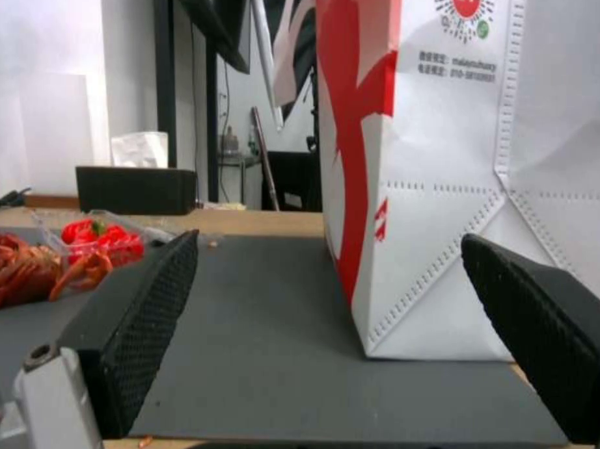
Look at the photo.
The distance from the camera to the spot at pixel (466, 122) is 0.200 m.
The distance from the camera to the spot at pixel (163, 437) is 0.162 m.
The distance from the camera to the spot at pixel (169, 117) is 0.904 m.
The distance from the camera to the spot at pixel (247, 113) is 2.649 m.
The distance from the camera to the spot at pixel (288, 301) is 0.313 m.
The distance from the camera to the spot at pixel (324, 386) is 0.200 m.
